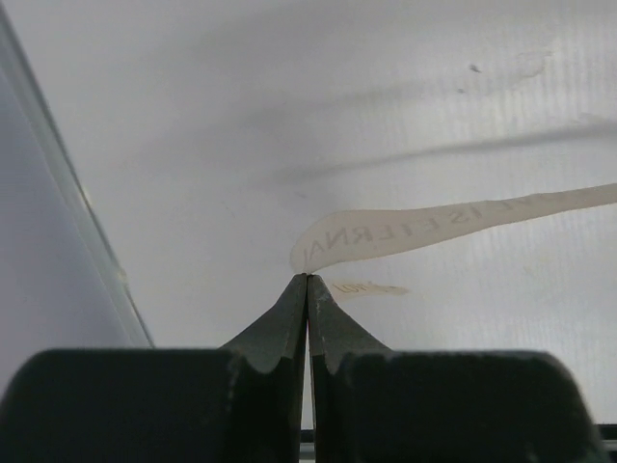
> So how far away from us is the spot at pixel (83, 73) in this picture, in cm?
25.9 cm
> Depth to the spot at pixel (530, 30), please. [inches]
7.8 in
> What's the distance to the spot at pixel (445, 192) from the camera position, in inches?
9.4 in
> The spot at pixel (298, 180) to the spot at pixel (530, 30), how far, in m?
0.155 m
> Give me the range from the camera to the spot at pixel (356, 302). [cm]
28.6 cm
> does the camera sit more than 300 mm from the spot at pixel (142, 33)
No
